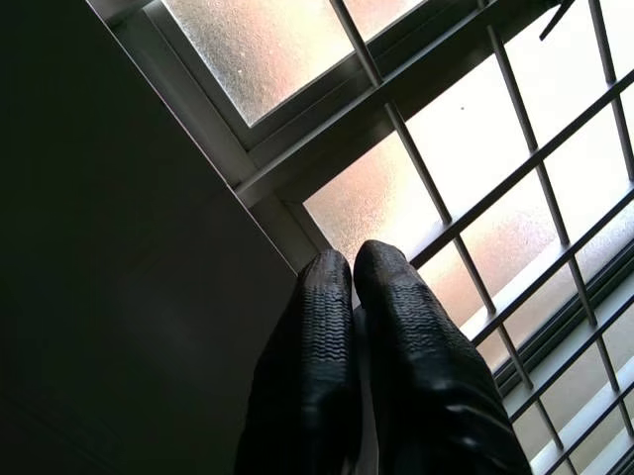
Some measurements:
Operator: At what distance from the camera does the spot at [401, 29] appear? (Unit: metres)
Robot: About 0.424 metres
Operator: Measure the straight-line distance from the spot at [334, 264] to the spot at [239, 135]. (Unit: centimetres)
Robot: About 35.5 centimetres
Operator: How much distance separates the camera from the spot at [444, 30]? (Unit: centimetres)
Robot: About 42.9 centimetres
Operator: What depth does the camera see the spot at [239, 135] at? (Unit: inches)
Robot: About 16.4 inches
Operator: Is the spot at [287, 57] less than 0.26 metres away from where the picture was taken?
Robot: No
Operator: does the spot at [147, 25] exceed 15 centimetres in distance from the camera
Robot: Yes
